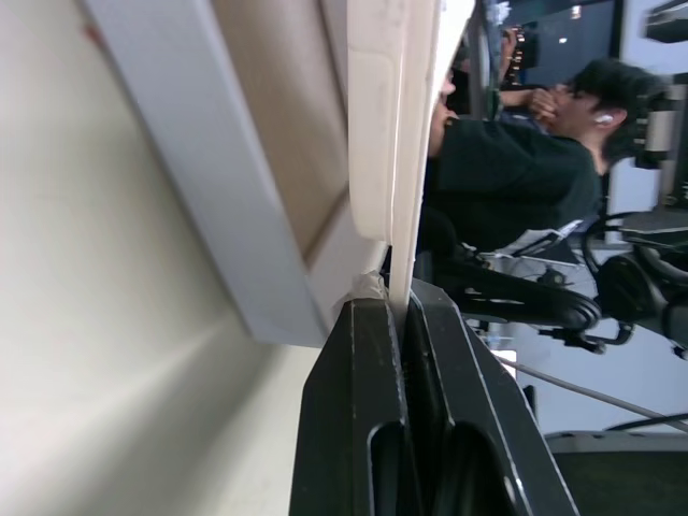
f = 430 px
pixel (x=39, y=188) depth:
7 centimetres
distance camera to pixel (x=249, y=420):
12 centimetres
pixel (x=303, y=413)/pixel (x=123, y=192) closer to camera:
Pixel (x=303, y=413)
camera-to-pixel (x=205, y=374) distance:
10 centimetres
